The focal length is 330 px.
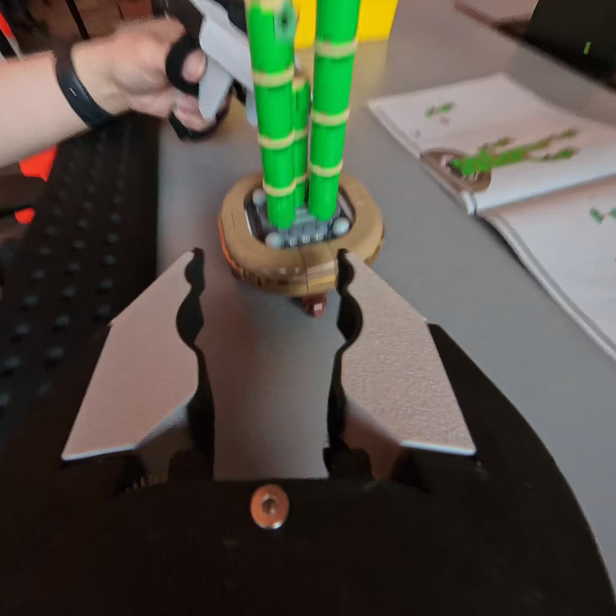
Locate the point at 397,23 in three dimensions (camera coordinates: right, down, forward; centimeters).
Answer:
(14.3, -46.4, 50.7)

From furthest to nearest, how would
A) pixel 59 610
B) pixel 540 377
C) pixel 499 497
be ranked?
pixel 540 377, pixel 499 497, pixel 59 610

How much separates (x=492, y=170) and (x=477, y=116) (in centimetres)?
10.7

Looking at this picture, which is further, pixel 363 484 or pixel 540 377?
pixel 540 377

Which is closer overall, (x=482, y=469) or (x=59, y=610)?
(x=59, y=610)

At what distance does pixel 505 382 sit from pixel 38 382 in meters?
0.254

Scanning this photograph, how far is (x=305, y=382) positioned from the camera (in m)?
0.194

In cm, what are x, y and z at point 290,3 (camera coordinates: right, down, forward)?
(-0.7, -10.4, 10.1)

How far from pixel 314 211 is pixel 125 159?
21.7 centimetres

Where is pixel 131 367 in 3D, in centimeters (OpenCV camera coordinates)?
(-4.3, 1.4, 7.6)

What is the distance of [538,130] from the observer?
1.073 feet

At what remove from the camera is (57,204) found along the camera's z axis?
0.240 m

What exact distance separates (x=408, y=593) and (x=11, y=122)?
421mm

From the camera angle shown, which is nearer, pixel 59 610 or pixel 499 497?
pixel 59 610

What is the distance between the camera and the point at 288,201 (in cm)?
16.5

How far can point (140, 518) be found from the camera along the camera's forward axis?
0.050m

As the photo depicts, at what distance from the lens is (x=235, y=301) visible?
0.723ft

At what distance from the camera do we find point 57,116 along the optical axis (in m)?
0.270

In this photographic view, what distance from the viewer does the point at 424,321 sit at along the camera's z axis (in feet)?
0.319

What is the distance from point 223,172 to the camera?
0.973 ft

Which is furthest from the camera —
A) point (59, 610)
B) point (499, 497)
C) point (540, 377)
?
point (540, 377)

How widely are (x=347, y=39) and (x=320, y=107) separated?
2.5 centimetres

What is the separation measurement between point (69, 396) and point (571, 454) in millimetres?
214
